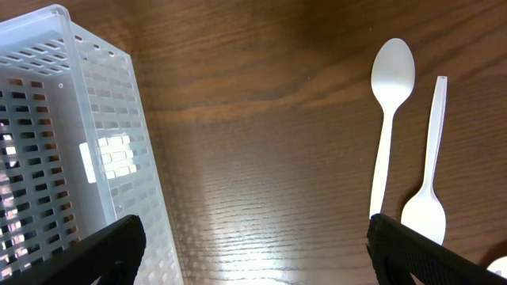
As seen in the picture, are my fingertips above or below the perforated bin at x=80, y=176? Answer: The fingertips appear below the perforated bin at x=80, y=176 in the picture.
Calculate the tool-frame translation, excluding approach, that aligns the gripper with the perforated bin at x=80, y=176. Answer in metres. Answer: The alignment correction needed for the perforated bin at x=80, y=176 in gripper coordinates is 0.193 m left and 0.084 m down.
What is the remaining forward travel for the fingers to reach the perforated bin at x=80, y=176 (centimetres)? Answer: 17.1 cm forward.
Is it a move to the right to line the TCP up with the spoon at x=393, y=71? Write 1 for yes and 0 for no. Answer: 1
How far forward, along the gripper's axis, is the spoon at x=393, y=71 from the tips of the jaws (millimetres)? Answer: Roughly 165 mm.
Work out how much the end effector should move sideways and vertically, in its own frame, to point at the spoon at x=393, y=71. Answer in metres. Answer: The alignment correction needed for the spoon at x=393, y=71 in the gripper frame is 0.127 m right and 0.033 m up.
